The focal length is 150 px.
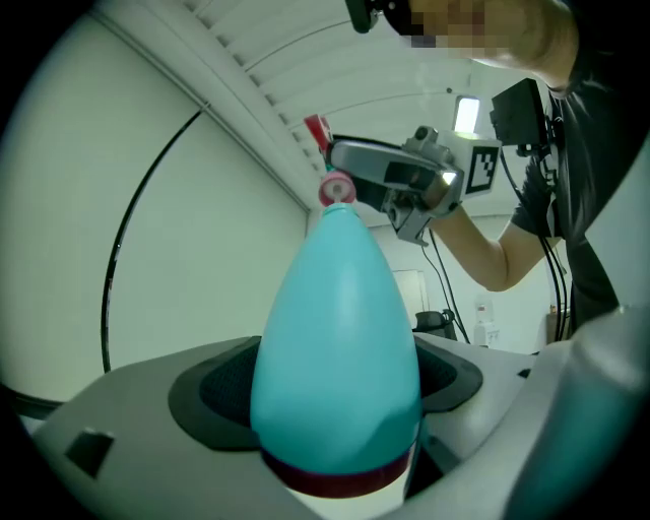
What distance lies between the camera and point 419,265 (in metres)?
2.426

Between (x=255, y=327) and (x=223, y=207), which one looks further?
(x=255, y=327)

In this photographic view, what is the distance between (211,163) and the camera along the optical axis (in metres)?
0.885

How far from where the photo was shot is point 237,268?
1.118 meters

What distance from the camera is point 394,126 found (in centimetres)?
127.5

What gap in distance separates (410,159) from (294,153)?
6.180ft

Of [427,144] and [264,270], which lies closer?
[427,144]

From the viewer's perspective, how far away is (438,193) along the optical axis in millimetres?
131

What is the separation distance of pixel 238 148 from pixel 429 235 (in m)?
3.069

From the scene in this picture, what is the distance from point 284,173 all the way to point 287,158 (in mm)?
176

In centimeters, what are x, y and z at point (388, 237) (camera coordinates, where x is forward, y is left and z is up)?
(280.6, -108.2, 42.9)

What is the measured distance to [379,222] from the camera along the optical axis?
285.6cm

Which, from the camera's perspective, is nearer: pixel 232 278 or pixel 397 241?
pixel 232 278

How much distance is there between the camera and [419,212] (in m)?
0.166

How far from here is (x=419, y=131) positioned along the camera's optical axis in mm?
139

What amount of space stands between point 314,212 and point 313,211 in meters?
0.031

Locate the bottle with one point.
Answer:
(335, 346)

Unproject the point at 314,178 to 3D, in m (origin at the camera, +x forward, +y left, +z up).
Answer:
(1.961, 0.235, 1.121)
